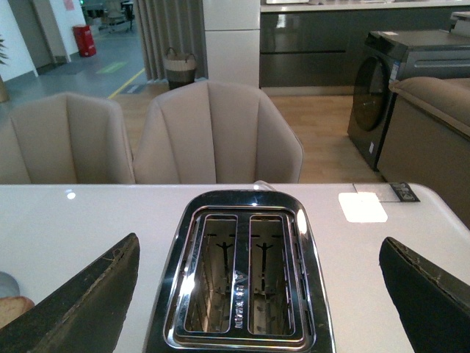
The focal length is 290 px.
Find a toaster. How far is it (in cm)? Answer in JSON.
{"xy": [242, 221], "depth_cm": 33.4}
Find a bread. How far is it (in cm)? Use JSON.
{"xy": [11, 309], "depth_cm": 41.4}
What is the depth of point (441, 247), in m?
0.56
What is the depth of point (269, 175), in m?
0.91
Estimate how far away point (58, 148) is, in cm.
87.5
